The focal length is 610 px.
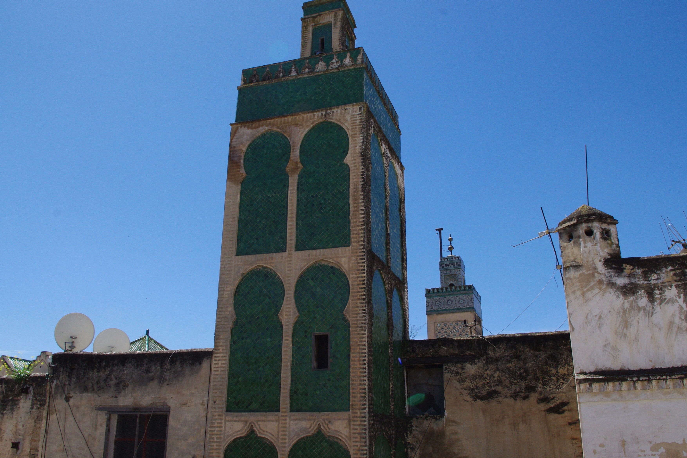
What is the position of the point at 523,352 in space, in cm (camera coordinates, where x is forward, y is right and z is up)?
(1115, 328, -225)

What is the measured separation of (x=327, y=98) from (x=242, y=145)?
194cm

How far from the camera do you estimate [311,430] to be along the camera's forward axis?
32.9ft

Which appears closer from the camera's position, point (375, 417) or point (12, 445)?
point (375, 417)

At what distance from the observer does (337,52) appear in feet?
40.0

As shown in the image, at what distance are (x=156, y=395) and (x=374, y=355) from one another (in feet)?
14.0

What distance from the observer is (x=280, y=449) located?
10089mm

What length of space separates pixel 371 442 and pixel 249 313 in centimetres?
314

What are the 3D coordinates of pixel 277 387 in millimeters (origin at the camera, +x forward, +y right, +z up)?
(10452, -1130, -2701)

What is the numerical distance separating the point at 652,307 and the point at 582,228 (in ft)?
4.88

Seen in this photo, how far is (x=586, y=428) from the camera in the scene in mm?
8261

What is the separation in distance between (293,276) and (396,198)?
141 inches

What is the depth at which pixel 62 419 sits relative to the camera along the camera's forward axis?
11.9 m

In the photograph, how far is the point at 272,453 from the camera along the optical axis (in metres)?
10.2

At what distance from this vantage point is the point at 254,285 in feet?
36.8

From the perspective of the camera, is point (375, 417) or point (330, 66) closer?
point (375, 417)

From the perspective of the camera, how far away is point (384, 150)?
1281 centimetres

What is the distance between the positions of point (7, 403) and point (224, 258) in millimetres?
5428

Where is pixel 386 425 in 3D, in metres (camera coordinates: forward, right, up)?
(10.68, 0.74, -3.42)

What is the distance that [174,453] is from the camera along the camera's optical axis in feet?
36.1
